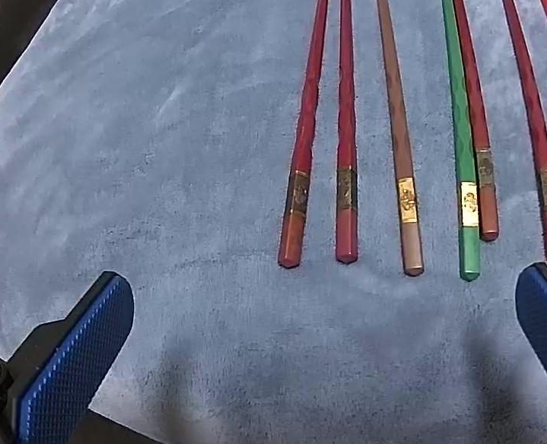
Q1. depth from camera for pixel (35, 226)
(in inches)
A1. roughly 8.5 inches

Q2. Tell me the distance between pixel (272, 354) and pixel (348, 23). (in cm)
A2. roughly 17.7 centimeters

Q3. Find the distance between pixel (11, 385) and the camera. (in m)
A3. roughly 0.073 meters

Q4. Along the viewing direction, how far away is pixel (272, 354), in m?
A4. roughly 0.170 meters

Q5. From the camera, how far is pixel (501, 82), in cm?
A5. roughly 20.2 centimeters

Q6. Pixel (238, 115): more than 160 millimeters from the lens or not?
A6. yes

